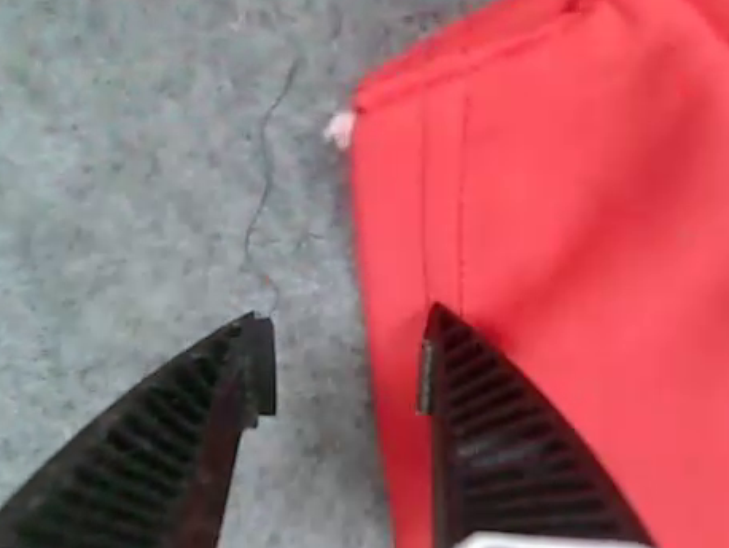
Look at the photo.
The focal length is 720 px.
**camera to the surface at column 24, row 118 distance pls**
That's 11.1 centimetres.

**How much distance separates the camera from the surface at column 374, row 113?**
Roughly 11.0 centimetres.

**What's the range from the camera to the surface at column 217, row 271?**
Maybe 12.7 centimetres.

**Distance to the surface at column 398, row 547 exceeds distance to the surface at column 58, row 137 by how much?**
4.4 centimetres.

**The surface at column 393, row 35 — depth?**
Maybe 10.9 centimetres.

